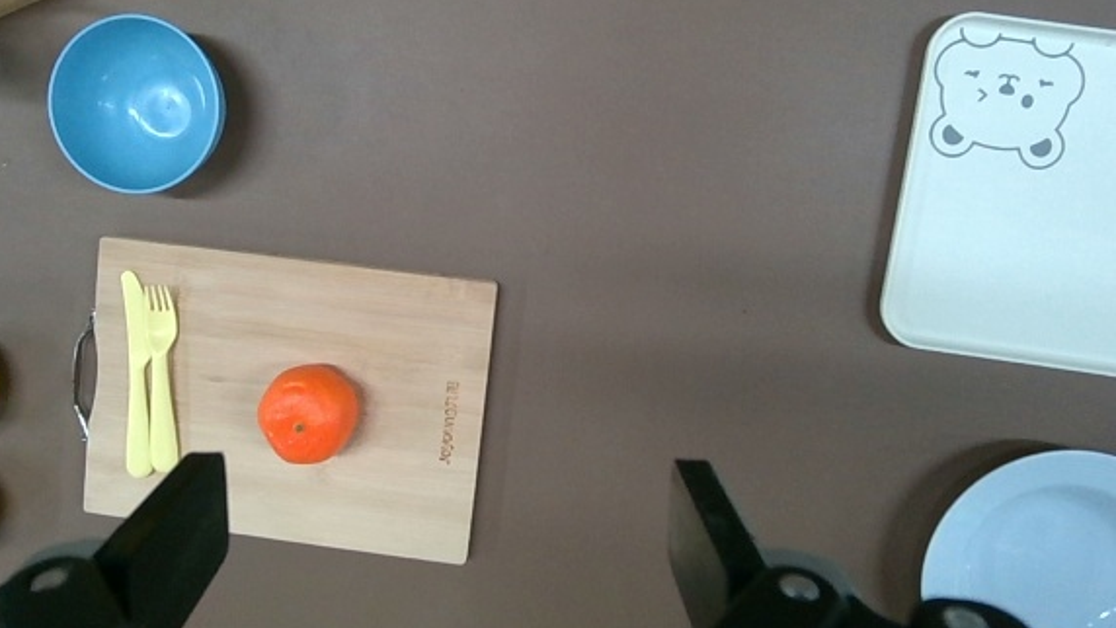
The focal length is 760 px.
<question>Left or right: which way does the bright red-orange round fruit @ 307,410 travel to reach the plate @ 1023,547 in this shot?</question>
<answer>right</answer>
<question>From what you can see on screen, is the plate @ 1023,547 up or down from the bright red-orange round fruit @ 307,410?</question>
<answer>down</answer>
<question>Is the bright red-orange round fruit @ 307,410 narrow enough to fit between the fingers when they open to 7in?</question>
<answer>Yep</answer>
